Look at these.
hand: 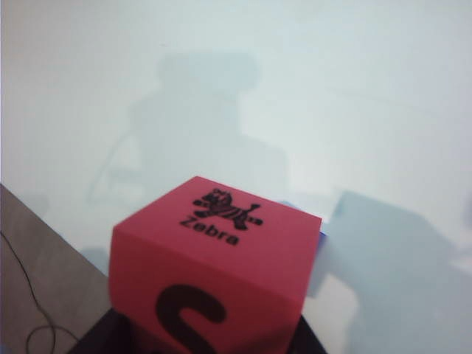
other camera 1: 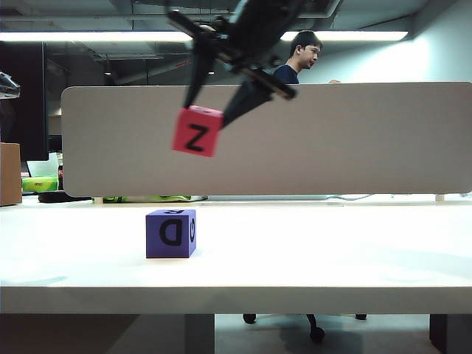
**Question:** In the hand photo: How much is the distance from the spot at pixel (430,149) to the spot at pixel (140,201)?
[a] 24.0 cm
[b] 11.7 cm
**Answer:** a

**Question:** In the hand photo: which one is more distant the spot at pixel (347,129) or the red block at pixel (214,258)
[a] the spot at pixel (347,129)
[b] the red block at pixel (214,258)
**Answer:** a

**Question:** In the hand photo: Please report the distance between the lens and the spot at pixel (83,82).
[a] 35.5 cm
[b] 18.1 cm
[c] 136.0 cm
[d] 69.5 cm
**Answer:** a

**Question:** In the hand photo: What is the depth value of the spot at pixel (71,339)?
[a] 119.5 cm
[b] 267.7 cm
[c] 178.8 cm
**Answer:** a

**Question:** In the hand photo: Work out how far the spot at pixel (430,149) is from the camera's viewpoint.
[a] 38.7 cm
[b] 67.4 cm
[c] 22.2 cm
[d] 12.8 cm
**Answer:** c

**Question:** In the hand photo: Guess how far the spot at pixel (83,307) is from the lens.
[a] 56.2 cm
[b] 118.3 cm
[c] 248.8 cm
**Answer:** b

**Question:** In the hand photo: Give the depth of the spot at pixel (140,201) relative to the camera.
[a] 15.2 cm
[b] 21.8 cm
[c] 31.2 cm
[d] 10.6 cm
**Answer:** c

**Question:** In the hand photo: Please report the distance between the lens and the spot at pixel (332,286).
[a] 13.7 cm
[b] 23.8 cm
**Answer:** b

